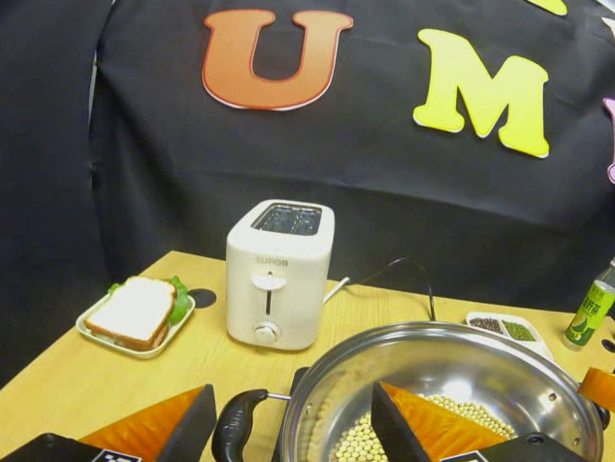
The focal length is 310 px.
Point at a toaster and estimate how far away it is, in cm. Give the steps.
Position in the image: (281, 235)
Edge pixels: (226, 266), (326, 280)
Size in pixels = sqrt((326 - 226)**2 + (280 - 266)**2) = 101 px
Physical size ~ 11.1 cm
Depth = focal length * physical size / size in pixels = 310 * 11.1 / 101 = 34.1 cm
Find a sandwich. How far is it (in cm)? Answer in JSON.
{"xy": [131, 317], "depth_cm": 31.7}
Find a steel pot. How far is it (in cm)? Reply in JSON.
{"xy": [449, 359], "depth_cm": 26.5}
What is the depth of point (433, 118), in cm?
52.6
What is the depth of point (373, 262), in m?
0.64
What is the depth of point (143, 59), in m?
0.46
